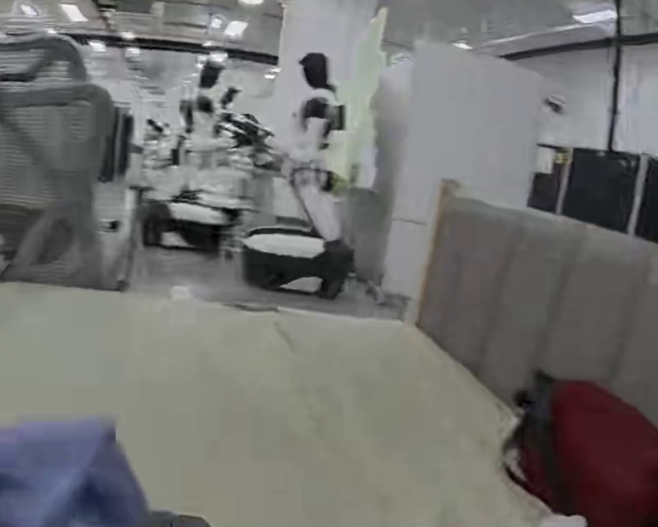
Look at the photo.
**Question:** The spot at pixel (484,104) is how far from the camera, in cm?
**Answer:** 315.5 cm

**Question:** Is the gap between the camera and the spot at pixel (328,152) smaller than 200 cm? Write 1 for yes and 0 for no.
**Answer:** 0

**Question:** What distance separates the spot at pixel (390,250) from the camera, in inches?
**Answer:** 129.2 in

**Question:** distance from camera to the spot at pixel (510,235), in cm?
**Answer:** 94.3 cm

